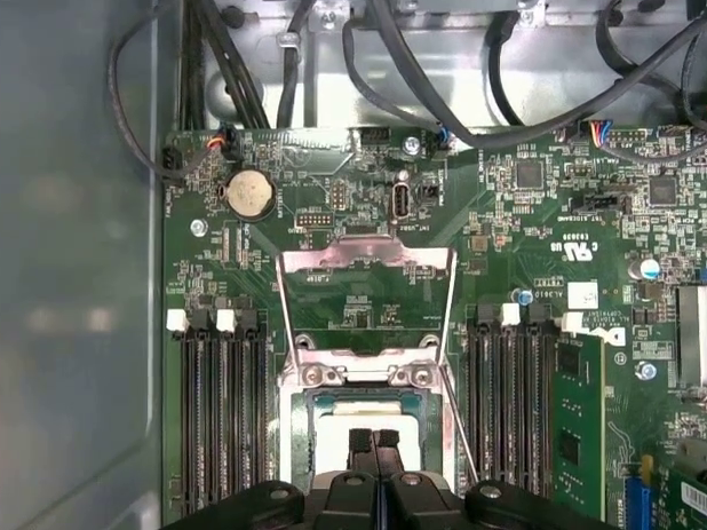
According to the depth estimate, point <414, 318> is 198 mm from the camera.
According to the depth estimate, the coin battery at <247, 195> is 195 mm from the camera.
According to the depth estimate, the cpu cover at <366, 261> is 199 mm from the camera.
